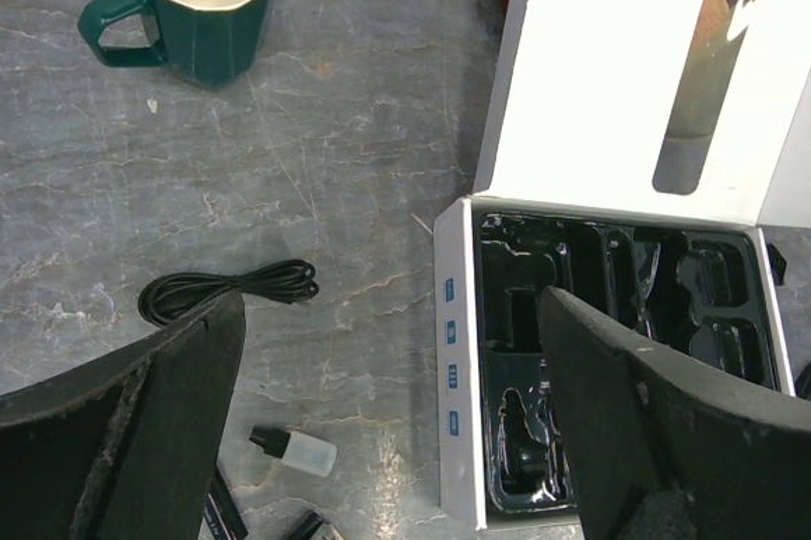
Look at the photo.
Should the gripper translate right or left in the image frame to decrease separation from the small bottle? left
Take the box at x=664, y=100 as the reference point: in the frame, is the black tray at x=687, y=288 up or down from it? down
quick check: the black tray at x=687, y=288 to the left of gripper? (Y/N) N
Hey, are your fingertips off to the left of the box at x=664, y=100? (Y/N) Y
